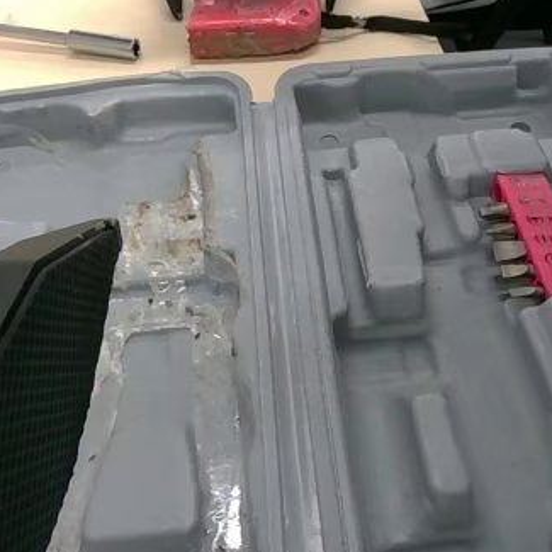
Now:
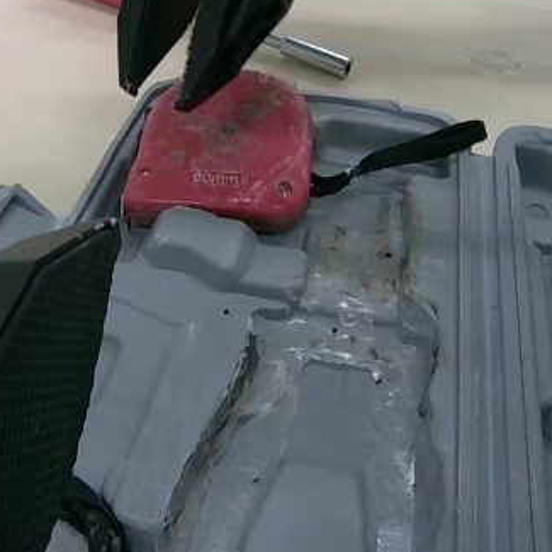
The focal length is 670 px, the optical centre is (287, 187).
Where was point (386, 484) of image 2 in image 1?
[210, 425]
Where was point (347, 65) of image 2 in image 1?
[134, 45]
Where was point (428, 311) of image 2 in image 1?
[227, 260]
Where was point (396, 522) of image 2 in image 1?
[226, 456]
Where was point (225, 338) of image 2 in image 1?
hidden
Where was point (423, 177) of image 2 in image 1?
[211, 136]
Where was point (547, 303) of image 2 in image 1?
[338, 223]
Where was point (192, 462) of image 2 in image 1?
hidden
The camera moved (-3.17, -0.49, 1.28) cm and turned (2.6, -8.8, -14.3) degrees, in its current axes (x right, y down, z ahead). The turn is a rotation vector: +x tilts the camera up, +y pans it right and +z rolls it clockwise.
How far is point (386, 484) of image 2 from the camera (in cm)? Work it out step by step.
Same point in image 1: (210, 425)
Lens distortion: small
With the camera's turn undone = (210, 425) rotated by (-2.6, 8.8, 14.3) degrees = (251, 442)
Parallax in x = 251 - 386 = -135 px
Pixels from centre = 251 - 287 = -36 px
Depth = (focal length × move right - pixels from centre × move ahead) / parallax = (670 × (-3.17) - (-36) × 1.28) / (-135) = (-2123.9 - (-46.08)) / (-135) = -2077.82 / (-135) = 15.4 cm
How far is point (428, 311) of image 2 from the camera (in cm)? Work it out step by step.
Same point in image 1: (227, 260)
Lens distortion: small
With the camera's turn undone = (227, 260) rotated by (-2.6, 8.8, 14.3) degrees = (309, 286)
Parallax in x = 309 - 428 = -119 px
Pixels from centre = 309 - 287 = 22 px
Depth = (focal length × move right - pixels from centre × move ahead) / parallax = (670 × (-3.17) - 22 × 1.28) / (-119) = (-2123.9 - 28.16) / (-119) = -2152.06 / (-119) = 18.1 cm
